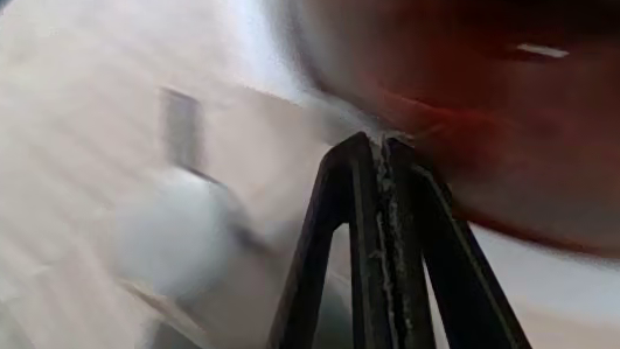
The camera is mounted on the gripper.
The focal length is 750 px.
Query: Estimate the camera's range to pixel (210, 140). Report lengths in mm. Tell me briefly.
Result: Along the camera's viewing axis, pixel (210, 140) is 430 millimetres out.
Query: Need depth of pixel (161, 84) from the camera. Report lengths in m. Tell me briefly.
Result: The distance from the camera to pixel (161, 84) is 0.454 metres.
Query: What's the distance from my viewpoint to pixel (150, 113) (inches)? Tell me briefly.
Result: Pixel (150, 113) sits 17.6 inches from the camera.
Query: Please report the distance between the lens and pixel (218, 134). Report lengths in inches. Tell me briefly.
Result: From where the picture was taken, pixel (218, 134) is about 17.0 inches away.
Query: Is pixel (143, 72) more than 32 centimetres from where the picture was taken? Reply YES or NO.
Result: YES
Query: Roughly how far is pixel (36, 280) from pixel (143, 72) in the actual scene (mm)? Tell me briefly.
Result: Straight-line distance, pixel (36, 280) to pixel (143, 72): 139 millimetres.
